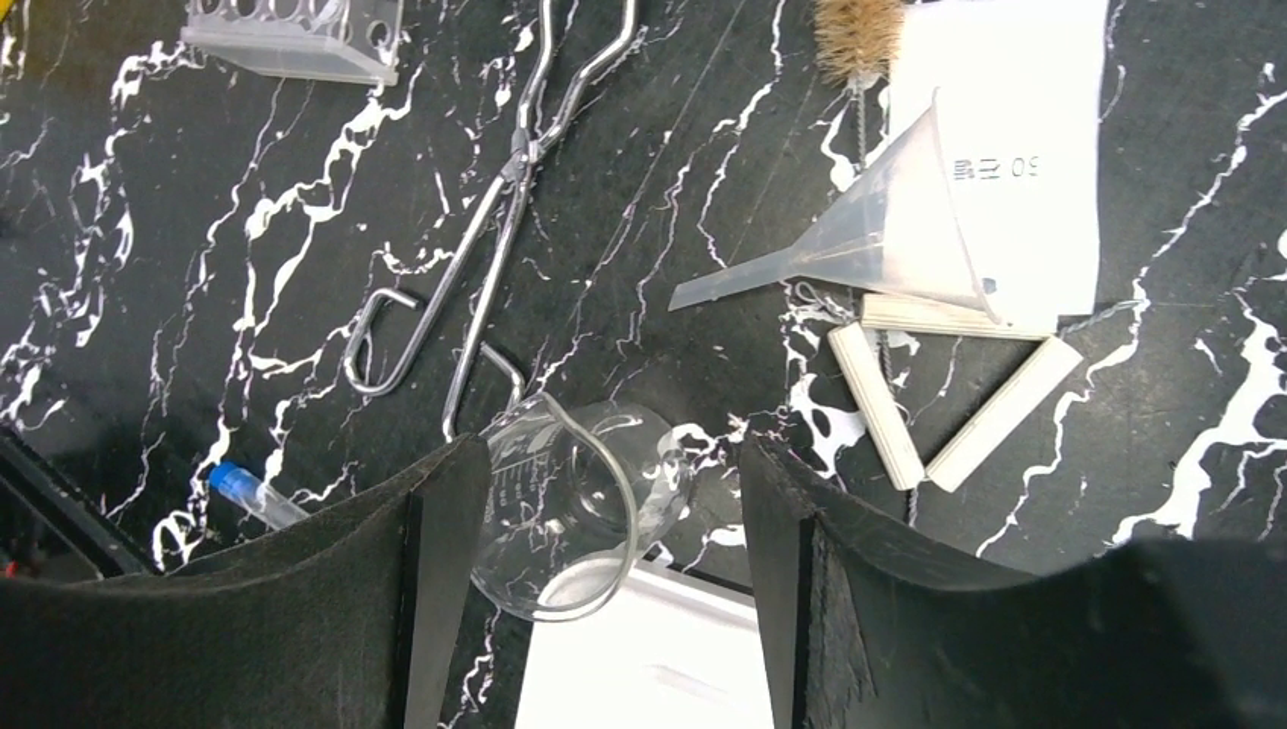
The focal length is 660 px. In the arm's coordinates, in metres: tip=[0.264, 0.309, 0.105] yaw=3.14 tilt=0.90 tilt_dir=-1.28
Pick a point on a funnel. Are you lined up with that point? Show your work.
Funnel: at (882, 243)
Going straight down, the gripper lands at: (707, 415)
Error right in the image ≈ 0.058 m
Error up in the image ≈ 0.052 m
Image right, in the arm's axes = (cos(yaw), sin(yaw)) = (cos(3.14), sin(3.14)) = (-1.000, 0.002)
Image up, in the arm's axes = (-sin(yaw), cos(yaw)) = (-0.002, -1.000)
Move = error right * image right + error up * image up = 0.058 * (-1.000, 0.002) + 0.052 * (-0.002, -1.000) = (-0.058, -0.052) m
Target = tip + move = (0.264, 0.309) + (-0.058, -0.052) = (0.206, 0.257) m
Length of the move = sqrt((-0.058)^2 + (-0.052)^2) = 0.078 m
Lined up (within 0.02 m)? 0.078 >= 0.02, so no
